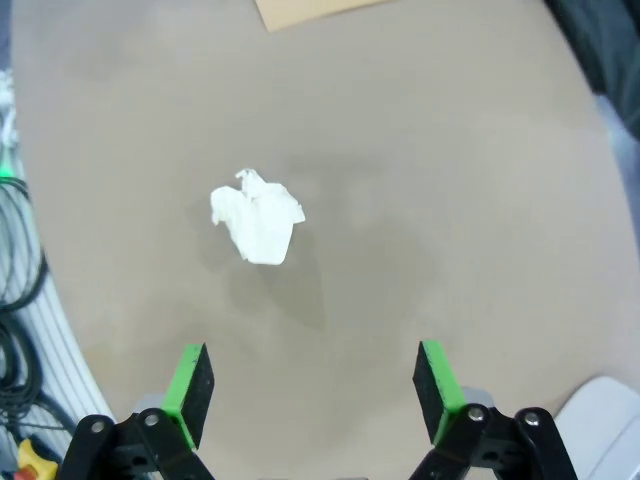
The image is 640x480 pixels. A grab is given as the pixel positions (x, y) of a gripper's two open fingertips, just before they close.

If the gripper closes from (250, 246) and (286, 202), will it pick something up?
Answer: No

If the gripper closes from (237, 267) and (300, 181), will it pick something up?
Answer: Yes

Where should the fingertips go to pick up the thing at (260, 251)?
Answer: [[228, 251], [289, 180]]

